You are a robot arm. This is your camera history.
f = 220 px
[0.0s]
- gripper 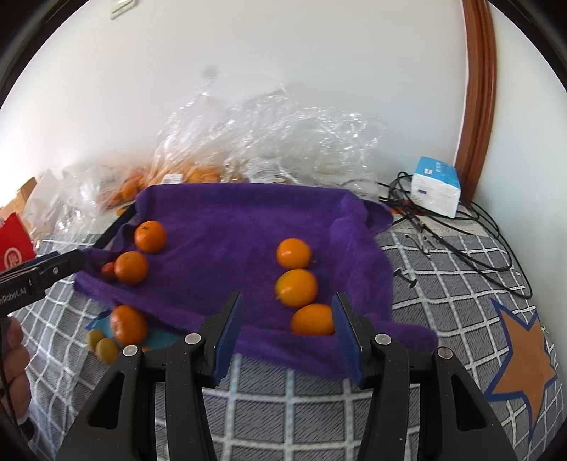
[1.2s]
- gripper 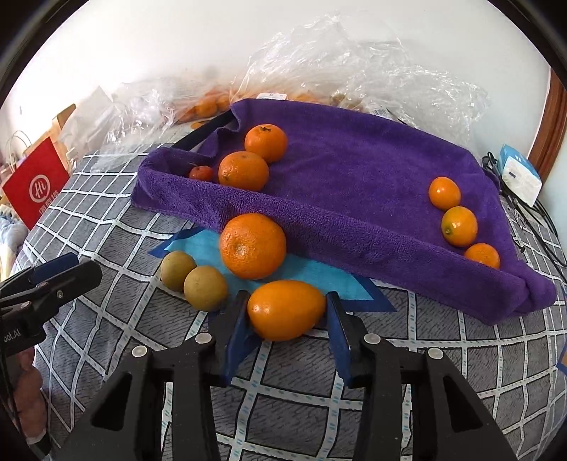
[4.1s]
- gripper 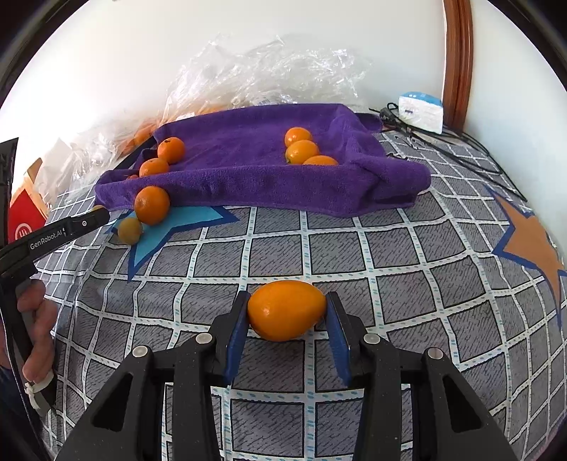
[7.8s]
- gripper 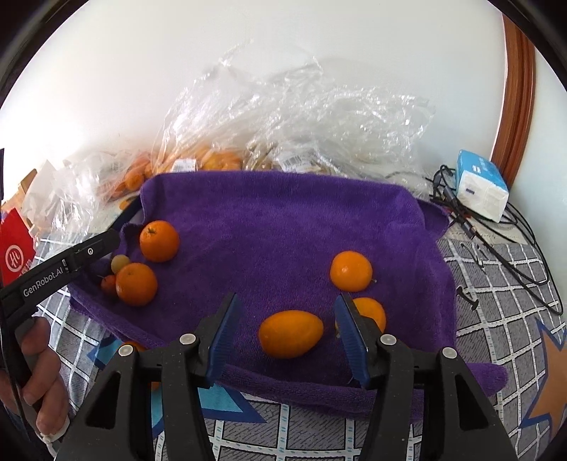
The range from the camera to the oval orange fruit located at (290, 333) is 12.2 centimetres.
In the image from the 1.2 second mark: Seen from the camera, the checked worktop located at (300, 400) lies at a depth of 8.9 centimetres.
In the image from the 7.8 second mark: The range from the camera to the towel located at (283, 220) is 23.0 centimetres.
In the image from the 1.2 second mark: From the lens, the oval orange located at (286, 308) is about 9.8 centimetres away.
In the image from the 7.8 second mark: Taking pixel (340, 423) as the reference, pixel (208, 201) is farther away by 15.8 centimetres.
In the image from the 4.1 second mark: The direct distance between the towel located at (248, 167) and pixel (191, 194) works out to 6.6 centimetres.
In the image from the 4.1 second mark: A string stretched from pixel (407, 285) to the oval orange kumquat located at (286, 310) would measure 8.3 centimetres.
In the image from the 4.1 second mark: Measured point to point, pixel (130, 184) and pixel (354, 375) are 26.1 centimetres apart.
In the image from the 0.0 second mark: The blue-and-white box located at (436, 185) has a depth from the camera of 28.4 centimetres.
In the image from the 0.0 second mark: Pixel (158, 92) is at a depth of 32.6 centimetres.
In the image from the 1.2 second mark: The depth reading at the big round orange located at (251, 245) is 11.6 centimetres.
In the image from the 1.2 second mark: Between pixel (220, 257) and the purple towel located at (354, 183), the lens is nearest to pixel (220, 257).
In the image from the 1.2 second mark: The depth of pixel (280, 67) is 29.1 centimetres.
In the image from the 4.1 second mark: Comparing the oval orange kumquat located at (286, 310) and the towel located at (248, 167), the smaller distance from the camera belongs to the oval orange kumquat.
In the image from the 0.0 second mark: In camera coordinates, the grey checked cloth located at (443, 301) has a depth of 17.9 centimetres.
